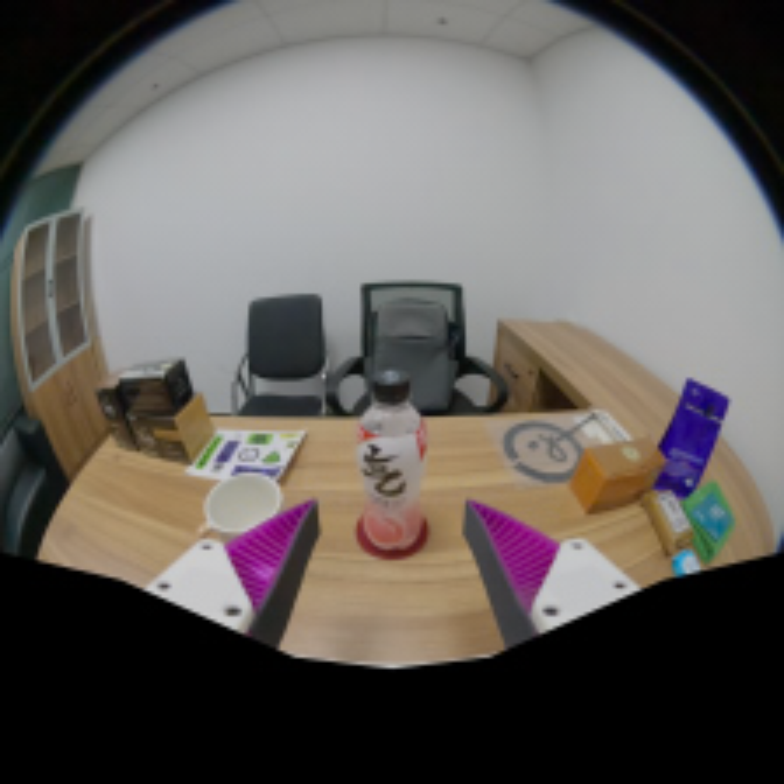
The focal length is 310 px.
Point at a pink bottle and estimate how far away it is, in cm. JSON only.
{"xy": [393, 439], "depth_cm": 24.3}
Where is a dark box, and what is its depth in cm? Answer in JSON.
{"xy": [162, 386], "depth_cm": 37.6}
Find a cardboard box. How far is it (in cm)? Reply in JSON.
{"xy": [607, 477], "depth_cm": 30.8}
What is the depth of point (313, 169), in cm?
120.5
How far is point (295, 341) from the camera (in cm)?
132.3
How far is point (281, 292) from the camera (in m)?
1.50
